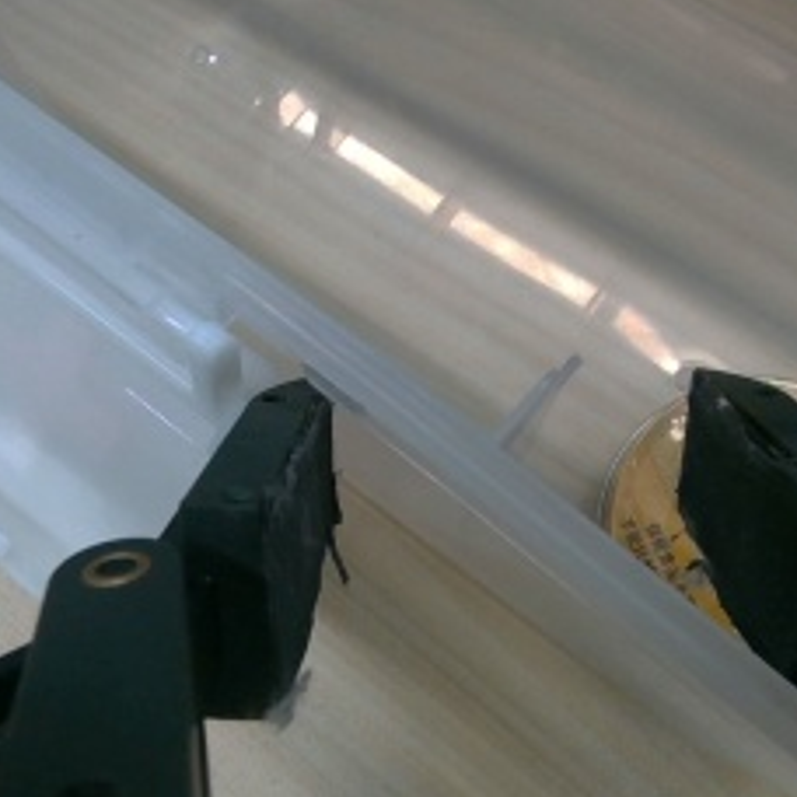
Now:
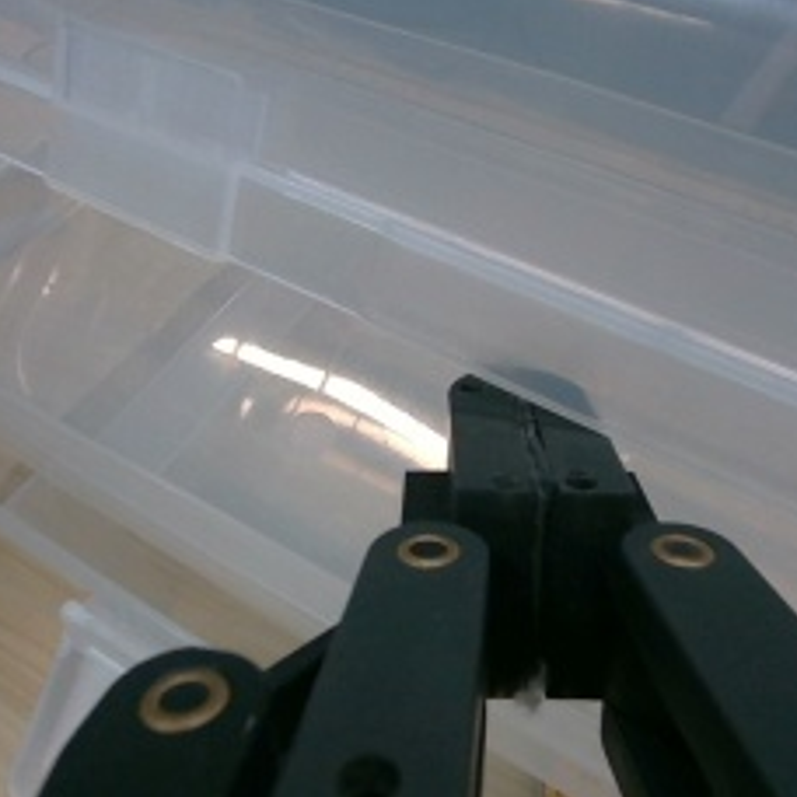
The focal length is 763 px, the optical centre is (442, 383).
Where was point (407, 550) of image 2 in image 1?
on the gripper
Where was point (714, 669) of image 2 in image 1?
on the gripper
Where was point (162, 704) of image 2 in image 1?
on the gripper
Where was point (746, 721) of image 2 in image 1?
on the gripper
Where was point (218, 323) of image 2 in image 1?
out of view
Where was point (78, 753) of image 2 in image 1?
on the gripper
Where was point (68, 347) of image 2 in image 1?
out of view
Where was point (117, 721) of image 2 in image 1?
on the gripper
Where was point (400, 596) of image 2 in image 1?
on the gripper
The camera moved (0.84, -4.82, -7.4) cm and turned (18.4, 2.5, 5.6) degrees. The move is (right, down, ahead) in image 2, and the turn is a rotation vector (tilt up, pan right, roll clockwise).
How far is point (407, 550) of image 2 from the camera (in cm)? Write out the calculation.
In image 1: it moves with the camera, so can't triangulate
Estimated depth ~ 7.7 cm
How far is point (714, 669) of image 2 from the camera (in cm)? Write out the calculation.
In image 1: it moves with the camera, so can't triangulate
Estimated depth ~ 5.9 cm
